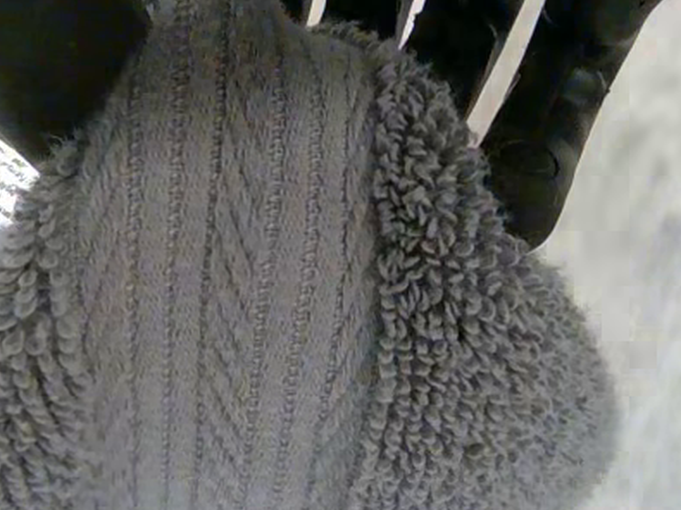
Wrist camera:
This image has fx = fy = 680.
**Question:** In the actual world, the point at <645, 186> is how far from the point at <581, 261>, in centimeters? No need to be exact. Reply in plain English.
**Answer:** Approximately 8 cm.

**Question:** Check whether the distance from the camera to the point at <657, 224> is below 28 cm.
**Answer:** Nope.

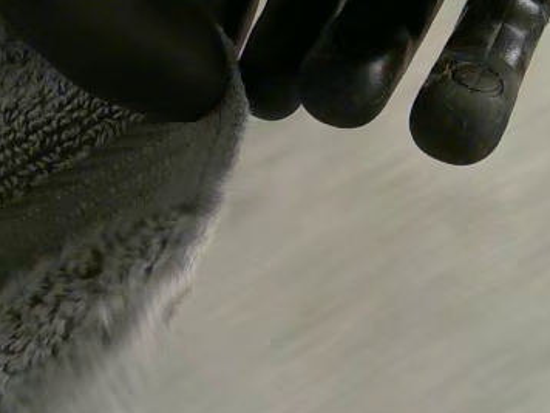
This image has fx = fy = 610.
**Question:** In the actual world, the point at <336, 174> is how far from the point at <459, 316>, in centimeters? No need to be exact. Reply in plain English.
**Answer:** Approximately 16 cm.

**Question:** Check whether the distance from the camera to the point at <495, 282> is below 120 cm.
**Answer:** Yep.

